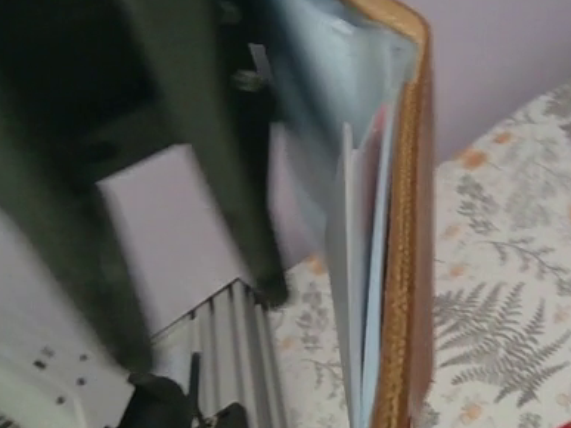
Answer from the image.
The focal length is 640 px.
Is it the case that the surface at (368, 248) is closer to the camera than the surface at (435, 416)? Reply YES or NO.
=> YES
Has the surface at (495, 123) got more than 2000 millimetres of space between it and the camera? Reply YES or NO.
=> NO
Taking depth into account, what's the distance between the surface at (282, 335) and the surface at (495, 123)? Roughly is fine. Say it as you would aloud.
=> three hundred fifty-five millimetres
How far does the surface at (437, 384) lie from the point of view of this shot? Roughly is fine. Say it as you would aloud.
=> four hundred ninety millimetres
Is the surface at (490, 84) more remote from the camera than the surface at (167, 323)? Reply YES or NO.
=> NO
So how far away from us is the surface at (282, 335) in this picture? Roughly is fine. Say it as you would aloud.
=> six hundred seventy-three millimetres
